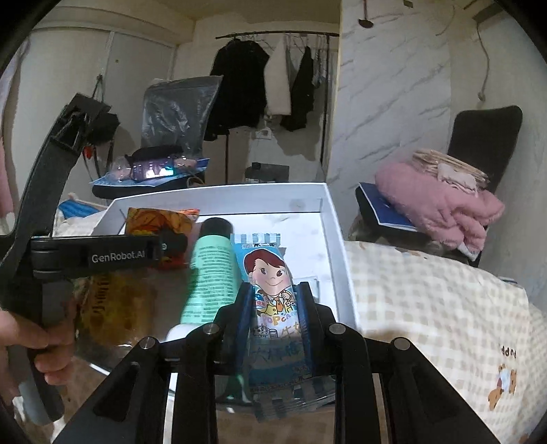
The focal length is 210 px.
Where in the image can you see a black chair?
(485, 135)

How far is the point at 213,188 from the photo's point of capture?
21.8 centimetres

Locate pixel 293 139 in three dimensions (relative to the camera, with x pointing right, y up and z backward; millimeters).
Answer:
(149, 639, -1554)

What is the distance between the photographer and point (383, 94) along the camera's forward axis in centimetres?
84.9

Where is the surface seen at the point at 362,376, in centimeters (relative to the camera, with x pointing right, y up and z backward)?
(2.8, -4.8, -4.9)

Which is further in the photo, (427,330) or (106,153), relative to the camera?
(106,153)

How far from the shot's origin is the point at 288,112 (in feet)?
3.58

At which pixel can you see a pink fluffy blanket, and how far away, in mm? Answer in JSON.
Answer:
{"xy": [443, 201], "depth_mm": 361}

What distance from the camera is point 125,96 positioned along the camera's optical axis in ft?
3.77

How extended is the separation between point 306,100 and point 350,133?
0.35 metres

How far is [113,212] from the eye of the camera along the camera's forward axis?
217 mm

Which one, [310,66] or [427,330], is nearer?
[427,330]

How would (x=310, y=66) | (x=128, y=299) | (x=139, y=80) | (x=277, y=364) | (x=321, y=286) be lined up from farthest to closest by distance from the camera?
(x=139, y=80), (x=310, y=66), (x=321, y=286), (x=128, y=299), (x=277, y=364)

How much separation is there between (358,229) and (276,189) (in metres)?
0.99

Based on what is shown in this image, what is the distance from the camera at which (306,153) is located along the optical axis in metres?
1.57

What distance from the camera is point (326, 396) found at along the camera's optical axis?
0.280 feet

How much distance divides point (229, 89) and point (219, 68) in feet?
0.57

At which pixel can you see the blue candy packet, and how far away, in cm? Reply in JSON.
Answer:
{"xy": [271, 273], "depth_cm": 13.2}

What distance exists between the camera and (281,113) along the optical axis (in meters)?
1.10

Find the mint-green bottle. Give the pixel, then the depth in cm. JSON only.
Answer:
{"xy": [212, 270], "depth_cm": 15.3}

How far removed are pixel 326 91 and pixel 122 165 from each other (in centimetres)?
125.7
